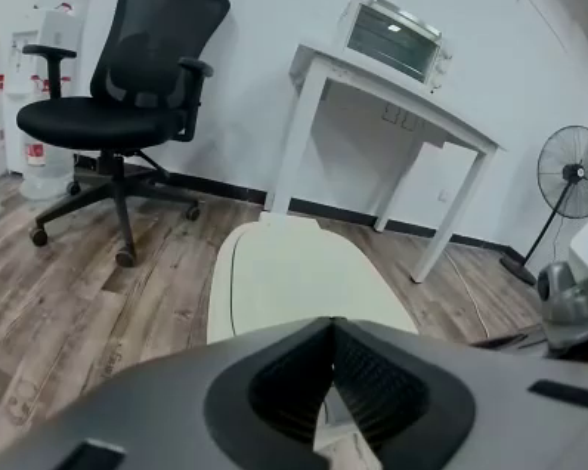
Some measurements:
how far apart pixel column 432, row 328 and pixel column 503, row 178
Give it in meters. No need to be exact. 1.51 meters
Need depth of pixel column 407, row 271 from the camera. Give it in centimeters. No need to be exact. 107 centimeters
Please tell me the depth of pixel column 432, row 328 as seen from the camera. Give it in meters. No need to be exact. 0.76 meters
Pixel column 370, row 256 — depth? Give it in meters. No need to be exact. 1.11 meters
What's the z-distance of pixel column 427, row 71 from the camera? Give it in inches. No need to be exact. 22 inches
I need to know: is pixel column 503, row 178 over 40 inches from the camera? Yes
